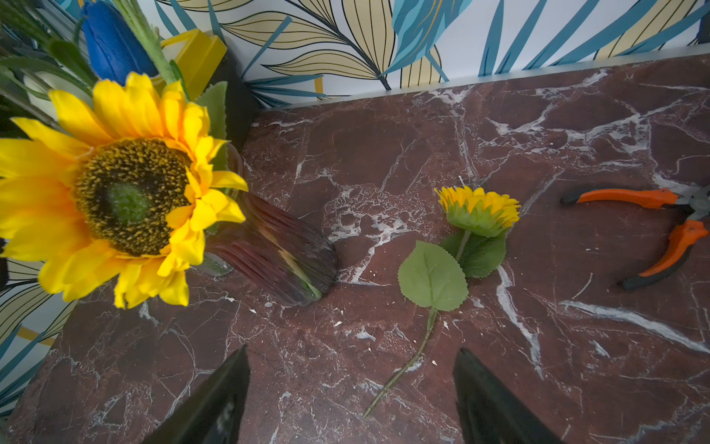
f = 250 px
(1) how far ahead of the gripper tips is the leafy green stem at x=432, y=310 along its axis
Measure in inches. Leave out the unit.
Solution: 5.9
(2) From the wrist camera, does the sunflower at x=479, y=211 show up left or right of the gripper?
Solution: right
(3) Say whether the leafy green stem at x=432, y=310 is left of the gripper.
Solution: no
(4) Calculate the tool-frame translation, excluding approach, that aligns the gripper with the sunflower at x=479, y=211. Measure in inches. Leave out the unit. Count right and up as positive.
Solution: [5.6, -1.1]
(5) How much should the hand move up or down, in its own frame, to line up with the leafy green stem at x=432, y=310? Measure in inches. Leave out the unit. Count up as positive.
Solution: -5.0
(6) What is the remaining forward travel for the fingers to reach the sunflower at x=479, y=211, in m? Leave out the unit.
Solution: 0.189
